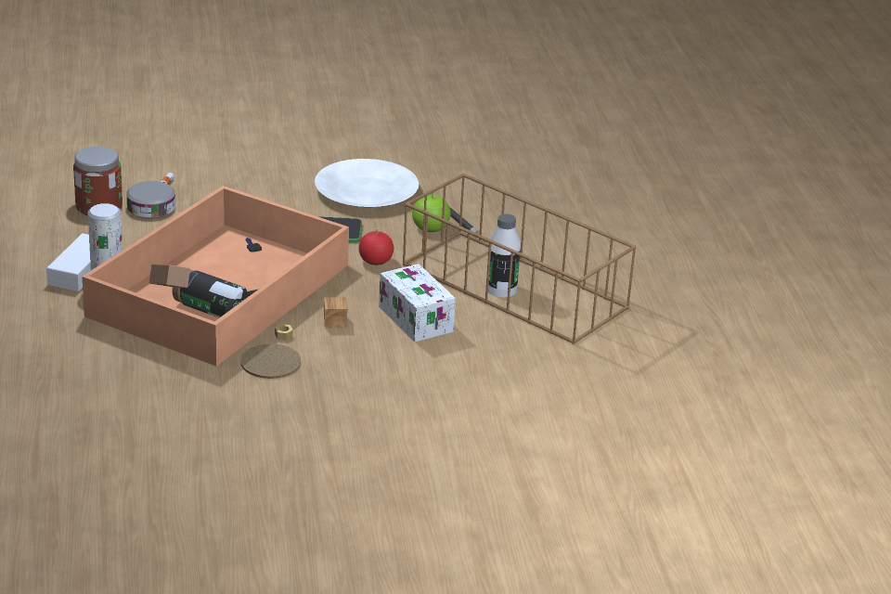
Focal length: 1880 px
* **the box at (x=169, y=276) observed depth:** 2.98m
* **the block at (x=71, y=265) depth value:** 3.10m
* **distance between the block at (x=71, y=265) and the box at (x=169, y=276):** 0.22m
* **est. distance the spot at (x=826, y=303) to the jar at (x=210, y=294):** 1.03m
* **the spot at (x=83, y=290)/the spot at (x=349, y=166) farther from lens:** The spot at (x=349, y=166)
